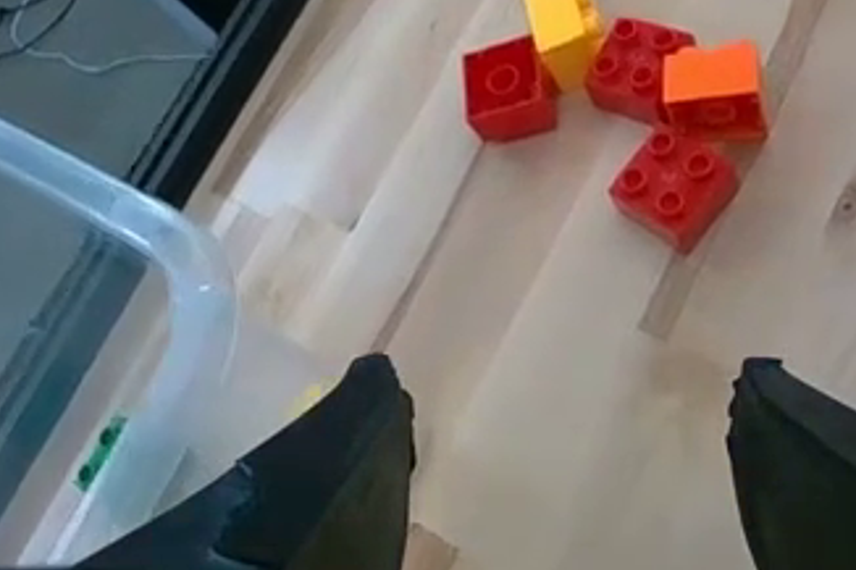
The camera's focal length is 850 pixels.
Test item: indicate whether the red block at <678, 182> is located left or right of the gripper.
Right
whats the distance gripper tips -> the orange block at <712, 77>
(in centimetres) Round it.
20 cm
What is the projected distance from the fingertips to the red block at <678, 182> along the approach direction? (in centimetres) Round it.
19 cm
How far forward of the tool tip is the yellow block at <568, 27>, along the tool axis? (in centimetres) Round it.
23 cm
